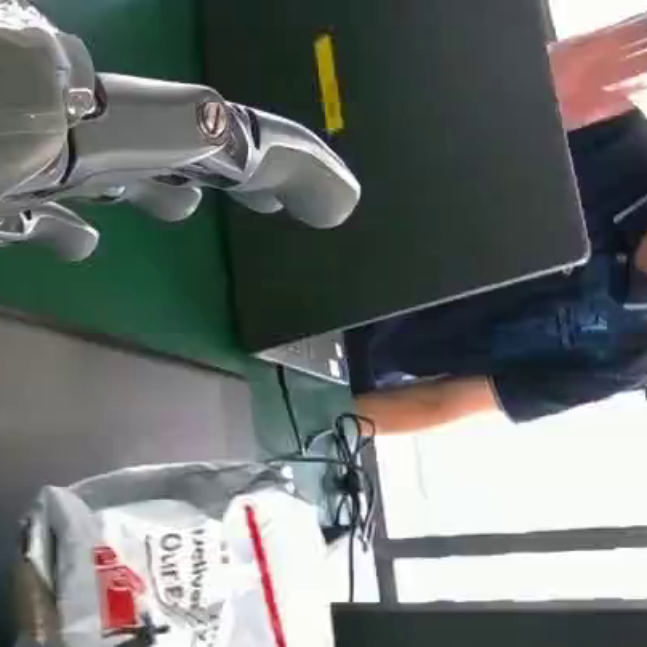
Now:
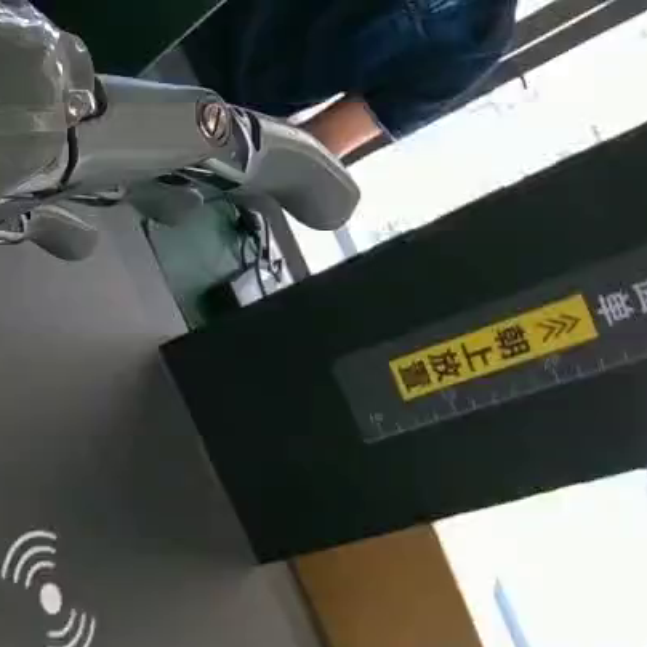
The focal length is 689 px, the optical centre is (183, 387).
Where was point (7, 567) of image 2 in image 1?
out of view
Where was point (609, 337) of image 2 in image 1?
out of view
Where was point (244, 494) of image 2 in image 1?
out of view
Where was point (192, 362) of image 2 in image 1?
hidden
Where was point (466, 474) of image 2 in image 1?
out of view
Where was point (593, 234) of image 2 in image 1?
out of view
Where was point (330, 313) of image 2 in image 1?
out of view
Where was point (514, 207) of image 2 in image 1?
out of view
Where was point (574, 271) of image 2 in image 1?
out of view
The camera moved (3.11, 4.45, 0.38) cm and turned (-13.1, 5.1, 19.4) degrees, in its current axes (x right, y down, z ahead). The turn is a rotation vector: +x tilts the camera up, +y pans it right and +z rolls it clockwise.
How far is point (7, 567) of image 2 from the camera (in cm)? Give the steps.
Same point in image 1: out of view, so can't triangulate
Depth by eye ≈ 23.2 cm
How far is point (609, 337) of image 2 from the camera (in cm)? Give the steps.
Same point in image 1: out of view, so can't triangulate
Depth by eye ≈ 27.1 cm
